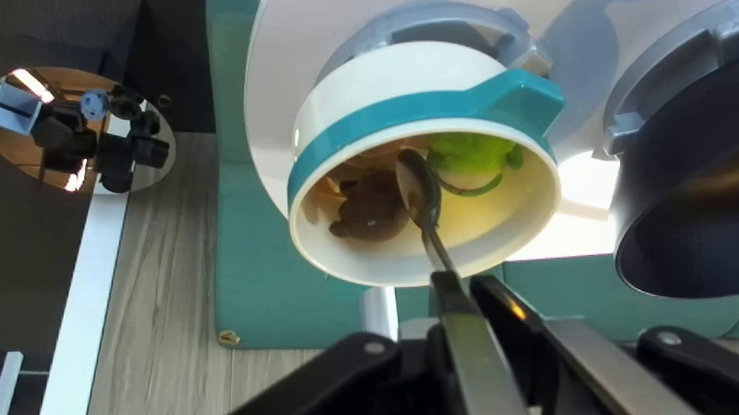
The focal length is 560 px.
Which one is closer to the lens, pixel 49,86 or the white pot at 368,95, in this image?
[A] pixel 49,86
[B] the white pot at 368,95
-> B
Say the depth of pixel 687,100.
[A] 0.132 m
[B] 0.502 m
[C] 0.979 m
[D] 0.257 m
-> D
What is the distance between the camera and pixel 290,46?
[A] 0.142 m
[B] 0.272 m
[C] 0.520 m
-> B
Which is further off, pixel 636,261 or pixel 259,187?
[A] pixel 259,187
[B] pixel 636,261
-> A
Can you tell if pixel 42,237 is more than 1 m away from the camera?
[A] Yes
[B] No
-> A
how far between pixel 549,378 and the white pot at 368,95
[A] 0.138 m
[B] 0.080 m
-> A
How far is pixel 549,378 from where the picture was taken?
[A] 0.245 m
[B] 0.120 m
-> B
Estimate, in the real 3D scene, the distance from pixel 42,237 to pixel 290,46.
[A] 1.436 m
[B] 2.222 m
-> B
